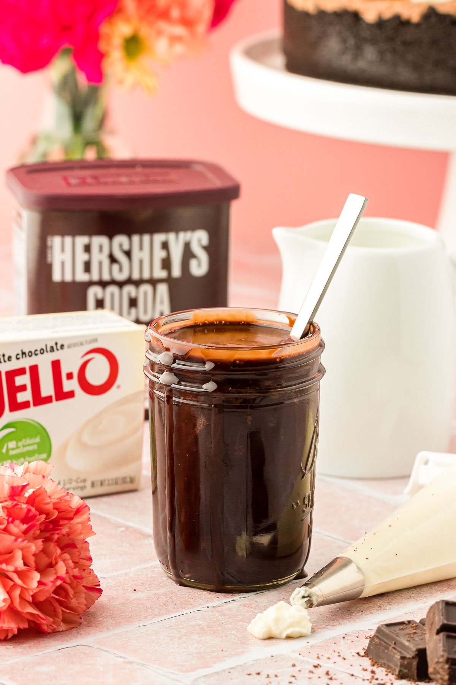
the hershey's cocoa container est. width (inches): 4.3
the glass mason jar span across (inches): 2.7
width (the chocolate chunk located at [400, 649]) (inches): 1.0
the glass mason jar length (inches): 4.5
the dark brown plastic lid vs the glass mason jar nearer: glass mason jar
